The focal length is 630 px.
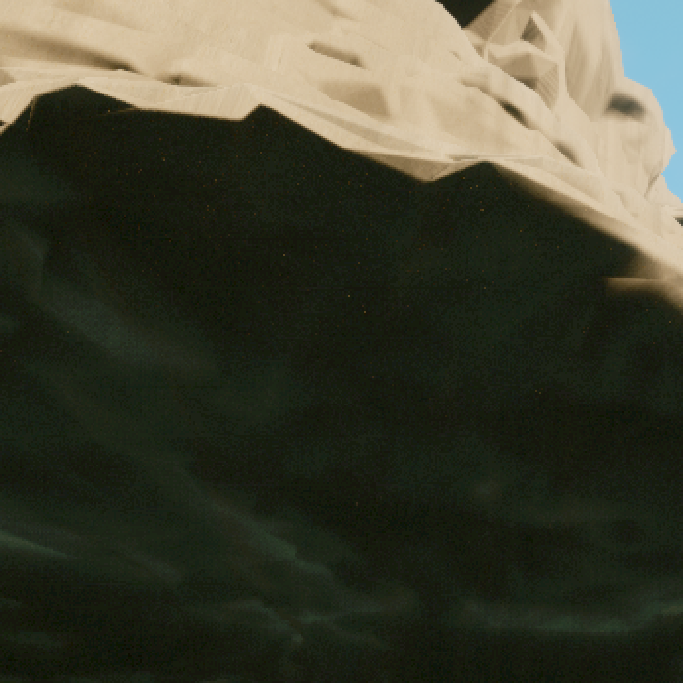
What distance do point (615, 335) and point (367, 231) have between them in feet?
8.18

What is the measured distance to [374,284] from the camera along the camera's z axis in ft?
18.5

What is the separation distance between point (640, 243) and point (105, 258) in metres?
4.50

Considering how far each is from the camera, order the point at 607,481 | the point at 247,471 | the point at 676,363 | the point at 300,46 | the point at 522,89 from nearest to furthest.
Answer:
1. the point at 676,363
2. the point at 607,481
3. the point at 247,471
4. the point at 300,46
5. the point at 522,89

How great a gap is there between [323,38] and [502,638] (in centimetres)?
859

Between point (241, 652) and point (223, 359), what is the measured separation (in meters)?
6.82

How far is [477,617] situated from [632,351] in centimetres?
453

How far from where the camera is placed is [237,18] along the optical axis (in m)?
8.02

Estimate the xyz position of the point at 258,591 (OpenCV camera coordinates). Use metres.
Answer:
(-1.13, 3.63, 9.19)

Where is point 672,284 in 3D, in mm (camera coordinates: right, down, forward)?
(3005, -520, 5349)

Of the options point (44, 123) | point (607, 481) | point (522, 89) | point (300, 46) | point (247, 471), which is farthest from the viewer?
point (522, 89)

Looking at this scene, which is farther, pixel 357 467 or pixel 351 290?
pixel 357 467

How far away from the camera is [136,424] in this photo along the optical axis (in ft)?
22.5

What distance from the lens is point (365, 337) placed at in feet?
19.2

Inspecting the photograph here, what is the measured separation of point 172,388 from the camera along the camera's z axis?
21.0 feet

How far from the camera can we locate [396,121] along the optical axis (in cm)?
888

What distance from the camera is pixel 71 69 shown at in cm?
643

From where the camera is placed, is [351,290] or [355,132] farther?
[351,290]

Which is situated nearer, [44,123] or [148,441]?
[44,123]

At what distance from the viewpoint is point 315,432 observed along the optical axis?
648 centimetres

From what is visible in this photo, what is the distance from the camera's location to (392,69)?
8.99 metres

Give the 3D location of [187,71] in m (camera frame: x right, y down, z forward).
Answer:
(-1.37, -2.51, 6.38)

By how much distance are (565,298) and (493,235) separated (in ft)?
3.09
